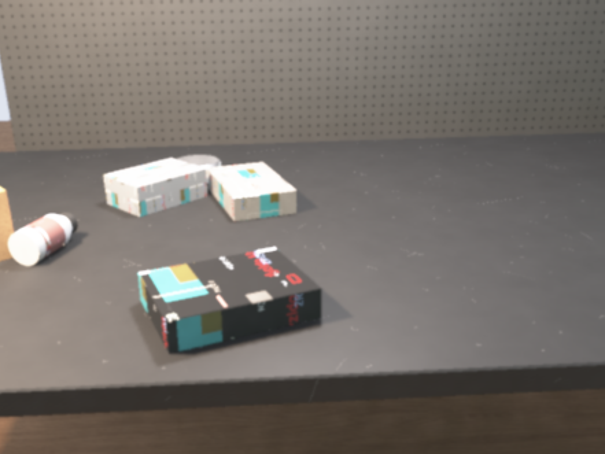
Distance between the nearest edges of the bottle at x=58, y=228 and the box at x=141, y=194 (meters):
0.11
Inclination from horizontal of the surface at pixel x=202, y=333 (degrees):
90
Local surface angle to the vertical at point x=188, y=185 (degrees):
0
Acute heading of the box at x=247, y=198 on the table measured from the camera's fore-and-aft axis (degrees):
21
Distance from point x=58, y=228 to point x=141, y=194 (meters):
0.16
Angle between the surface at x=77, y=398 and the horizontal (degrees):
90
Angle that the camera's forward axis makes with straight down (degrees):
69
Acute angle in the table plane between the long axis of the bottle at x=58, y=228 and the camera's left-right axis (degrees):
75
